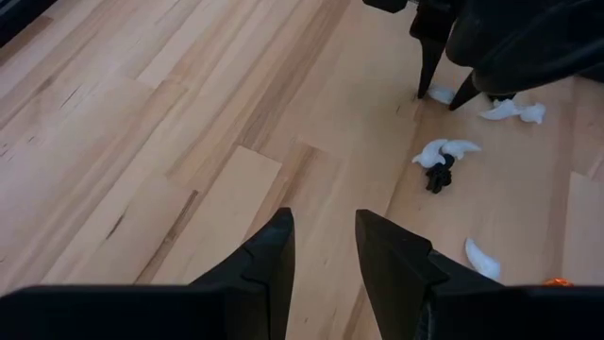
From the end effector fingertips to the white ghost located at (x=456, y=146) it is 0.20 metres.
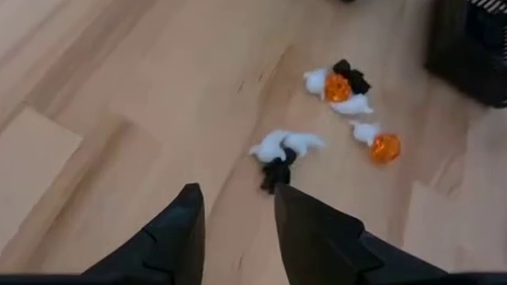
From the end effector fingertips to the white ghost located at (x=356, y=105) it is 0.22 metres.
